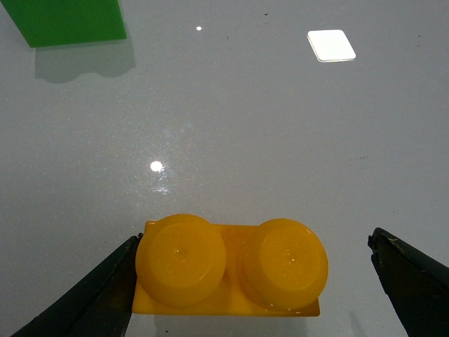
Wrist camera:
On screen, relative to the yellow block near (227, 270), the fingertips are higher.
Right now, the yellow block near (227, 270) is 1.9 centimeters from the gripper tips.
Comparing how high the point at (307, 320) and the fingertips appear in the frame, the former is lower.
